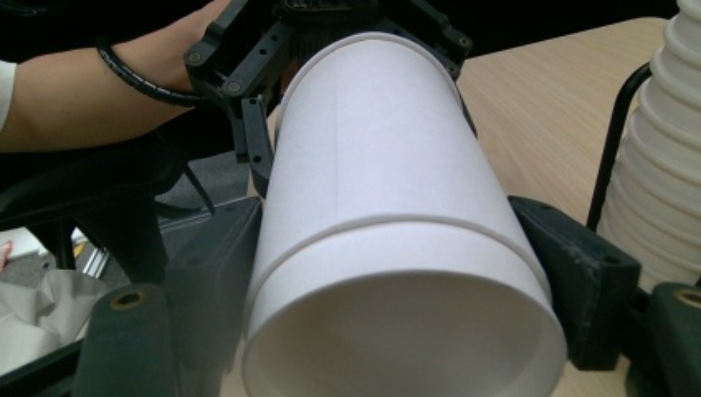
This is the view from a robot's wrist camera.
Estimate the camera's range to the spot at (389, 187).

about 6.6 centimetres

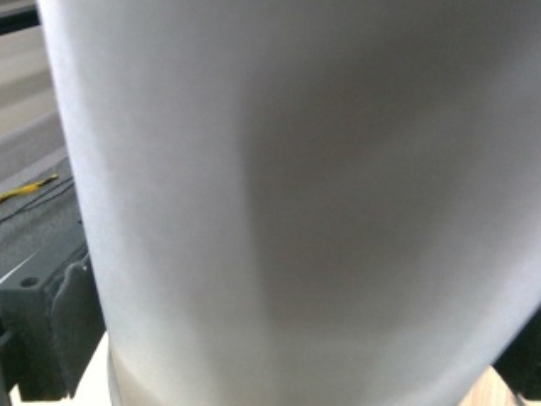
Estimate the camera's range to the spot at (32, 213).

about 132.5 centimetres

